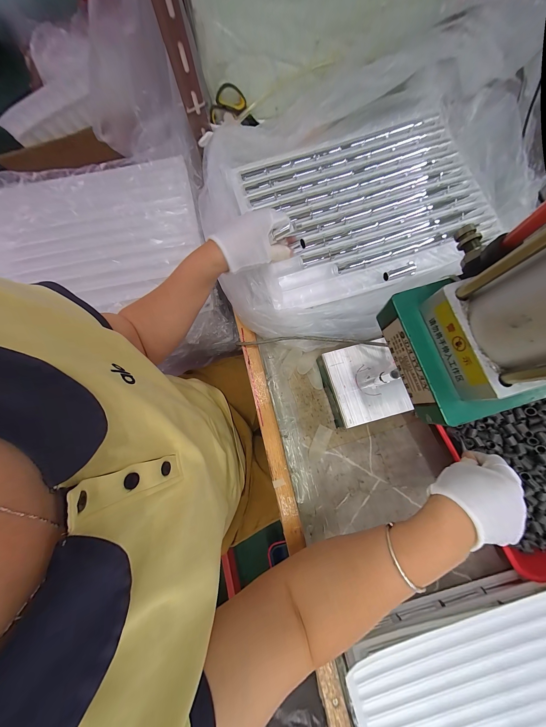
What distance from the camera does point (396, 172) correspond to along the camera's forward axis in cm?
43.1

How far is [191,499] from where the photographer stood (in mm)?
236

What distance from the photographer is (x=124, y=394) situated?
220 mm

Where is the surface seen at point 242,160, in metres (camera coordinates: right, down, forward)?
(-0.055, -0.369, 0.428)

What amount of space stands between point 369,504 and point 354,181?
559 mm

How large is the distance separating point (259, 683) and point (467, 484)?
270 mm

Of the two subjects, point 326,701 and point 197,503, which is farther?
point 326,701

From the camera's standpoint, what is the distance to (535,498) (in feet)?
1.064

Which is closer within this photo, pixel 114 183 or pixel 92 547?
pixel 92 547

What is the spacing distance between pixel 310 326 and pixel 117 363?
0.267m

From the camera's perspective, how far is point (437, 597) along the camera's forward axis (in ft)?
1.122

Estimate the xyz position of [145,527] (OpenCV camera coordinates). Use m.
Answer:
(-0.100, 0.129, 0.185)

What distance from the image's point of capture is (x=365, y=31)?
37.0cm

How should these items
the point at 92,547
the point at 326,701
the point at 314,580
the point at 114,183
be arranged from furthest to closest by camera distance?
the point at 114,183 → the point at 326,701 → the point at 314,580 → the point at 92,547

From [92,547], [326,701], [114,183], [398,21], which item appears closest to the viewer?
[92,547]

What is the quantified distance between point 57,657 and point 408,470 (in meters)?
0.427

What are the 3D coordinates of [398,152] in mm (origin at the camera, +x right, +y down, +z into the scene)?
(233, -391, 436)

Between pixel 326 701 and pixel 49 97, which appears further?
pixel 49 97

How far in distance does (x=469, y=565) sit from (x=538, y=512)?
12.6 centimetres

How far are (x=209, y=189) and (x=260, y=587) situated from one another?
0.606 m

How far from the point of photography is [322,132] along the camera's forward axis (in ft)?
1.462

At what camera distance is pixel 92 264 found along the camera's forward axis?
44.7cm

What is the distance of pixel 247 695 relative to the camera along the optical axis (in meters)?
0.186
